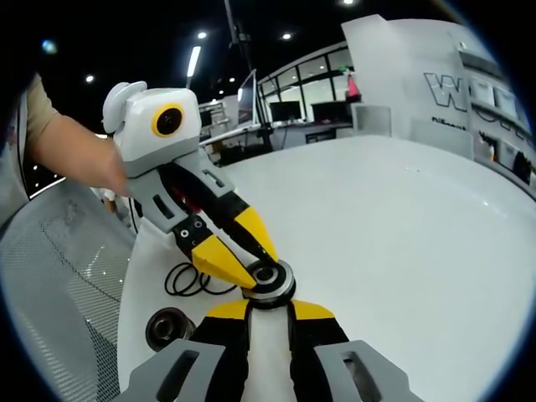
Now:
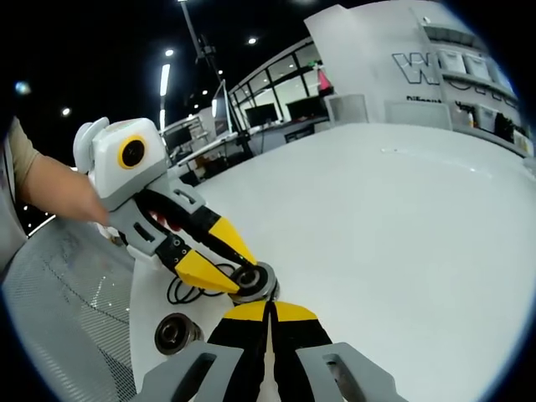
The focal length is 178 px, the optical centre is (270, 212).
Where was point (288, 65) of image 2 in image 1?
[319, 66]
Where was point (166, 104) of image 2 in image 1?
[191, 85]
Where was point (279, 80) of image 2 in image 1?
[307, 80]
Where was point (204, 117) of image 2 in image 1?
[228, 104]
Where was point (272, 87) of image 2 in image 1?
[300, 85]
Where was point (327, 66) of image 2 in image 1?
[358, 74]
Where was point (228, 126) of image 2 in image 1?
[252, 117]
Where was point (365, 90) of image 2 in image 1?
[392, 104]
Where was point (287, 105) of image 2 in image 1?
[312, 105]
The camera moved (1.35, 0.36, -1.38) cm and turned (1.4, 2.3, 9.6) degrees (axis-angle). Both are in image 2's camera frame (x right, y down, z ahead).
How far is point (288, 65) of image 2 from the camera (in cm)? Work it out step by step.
In image 1: (319, 66)
Lens distortion: too large to triangulate
Estimated depth ≈ 232.3 cm
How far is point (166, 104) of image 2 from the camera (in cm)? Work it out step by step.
In image 1: (191, 85)
Lens distortion: too large to triangulate
Estimated depth ≈ 283.0 cm
